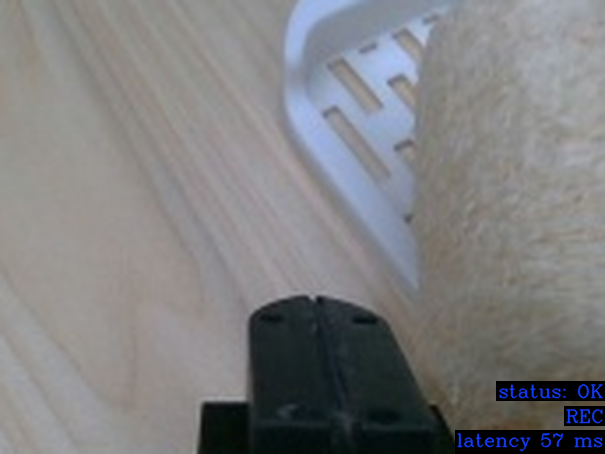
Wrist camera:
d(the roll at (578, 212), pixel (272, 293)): 7 cm
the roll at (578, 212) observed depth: 11 cm
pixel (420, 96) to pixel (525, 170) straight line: 4 cm
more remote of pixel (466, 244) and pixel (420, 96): pixel (420, 96)
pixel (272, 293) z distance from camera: 16 cm
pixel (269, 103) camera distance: 18 cm
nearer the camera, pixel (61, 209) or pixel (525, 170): pixel (525, 170)
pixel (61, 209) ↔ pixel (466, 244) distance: 9 cm
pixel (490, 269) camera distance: 11 cm
